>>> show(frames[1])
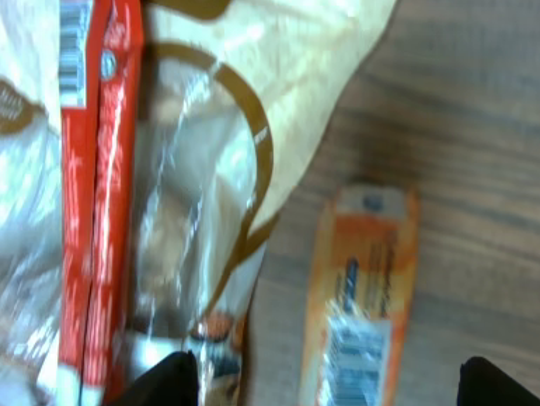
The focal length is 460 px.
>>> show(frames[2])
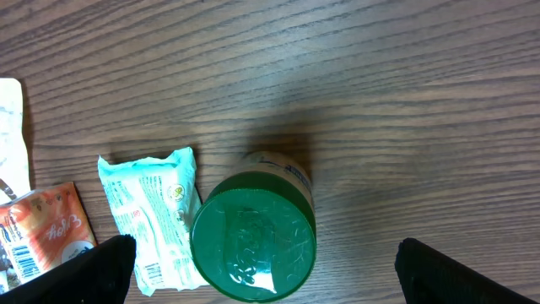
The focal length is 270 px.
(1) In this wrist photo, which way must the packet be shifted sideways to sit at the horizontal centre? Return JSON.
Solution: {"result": "right"}
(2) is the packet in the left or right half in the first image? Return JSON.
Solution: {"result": "right"}
